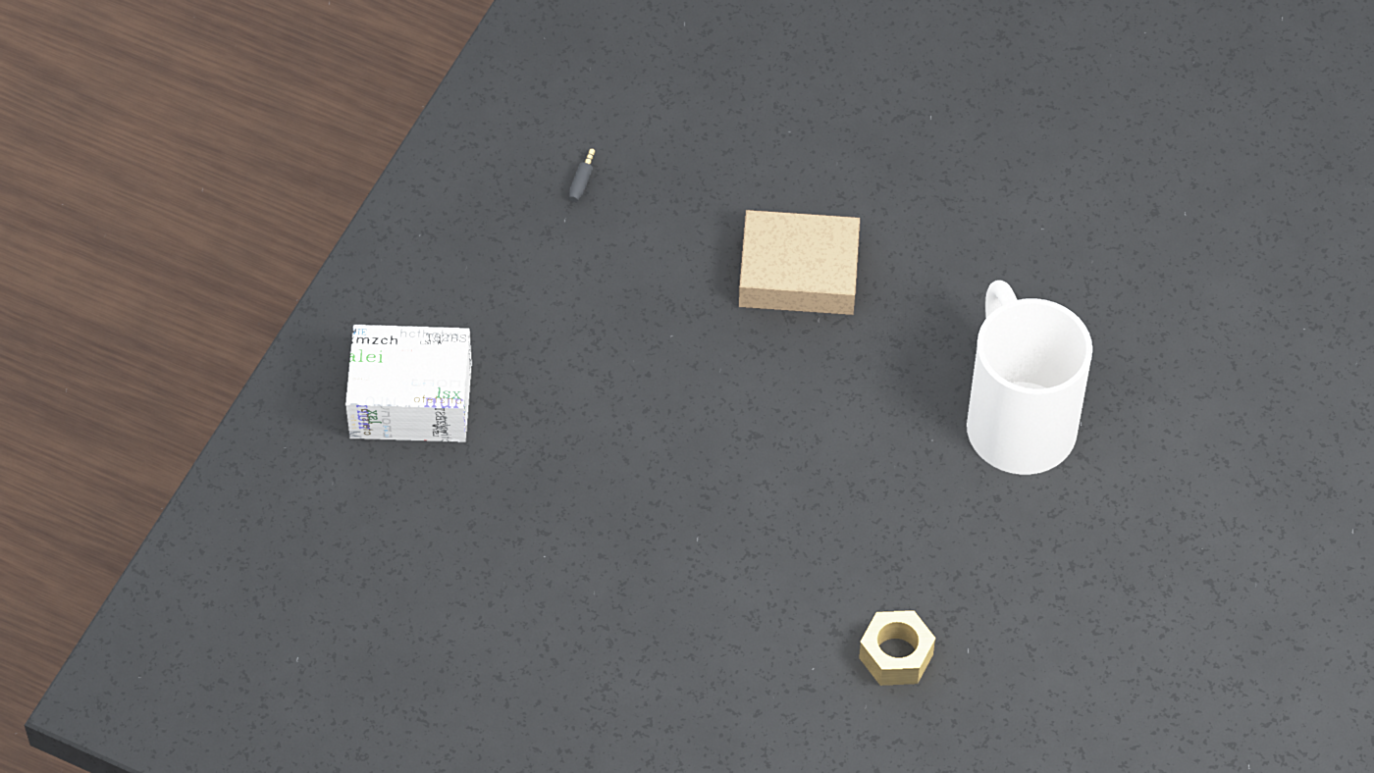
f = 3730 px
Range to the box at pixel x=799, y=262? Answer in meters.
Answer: 2.36m
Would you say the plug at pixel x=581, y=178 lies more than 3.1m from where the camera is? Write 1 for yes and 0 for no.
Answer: 0
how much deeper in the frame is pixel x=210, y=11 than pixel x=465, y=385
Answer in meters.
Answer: 1.17m
